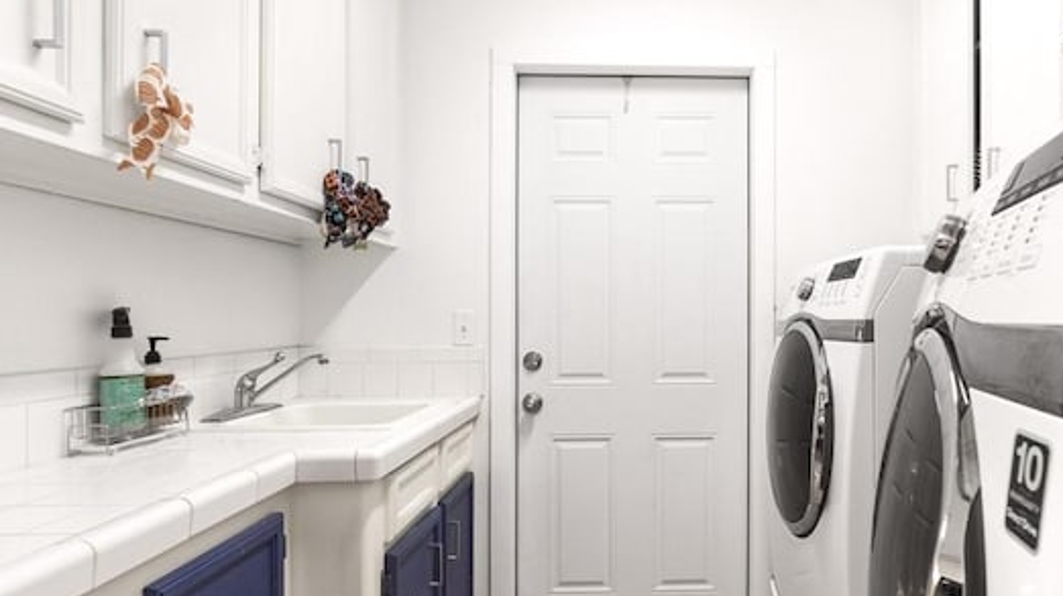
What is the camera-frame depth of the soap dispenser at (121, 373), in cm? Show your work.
Opposite edges: (121, 306), (121, 440)
Physical span across the line of sight ≈ 26.8 cm
Span in pixels = 440 - 306 = 134 px
Focal length ≈ 740 px
Distance from the camera = focal length · physical span / span in pixels = 740 · 26.8 / 134 = 148.0 cm
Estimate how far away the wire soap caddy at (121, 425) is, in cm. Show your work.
Opposite edges: (65, 433), (189, 418)
Physical span across the line of sight ≈ 24.0 cm
Span in pixels = √((189 - 65)² + (433 - 418)²) = 125 px
Distance from the camera = focal length · physical span / span in pixels = 740 · 24.0 / 125 = 142.1 cm
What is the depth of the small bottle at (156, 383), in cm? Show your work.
Opposite edges: (156, 335), (162, 423)
Physical span across the line of sight ≈ 18.8 cm
Span in pixels = √((162 - 156)² + (423 - 335)²) = 88 px
Distance from the camera = focal length · physical span / span in pixels = 740 · 18.8 / 88 = 158.1 cm
